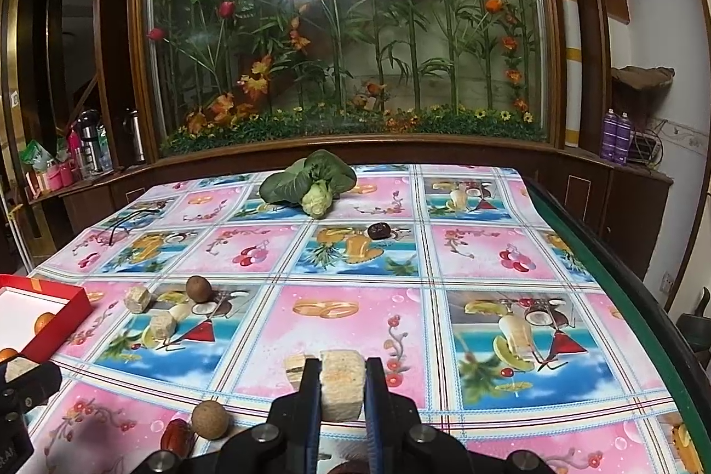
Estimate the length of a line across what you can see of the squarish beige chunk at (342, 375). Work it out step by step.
Physical size ≈ 2.6 cm
Edges: (342, 349), (342, 422)
Size in pixels = 422 - 349 = 73 px
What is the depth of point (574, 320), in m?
0.23
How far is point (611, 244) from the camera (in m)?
1.05
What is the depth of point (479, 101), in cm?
113.8
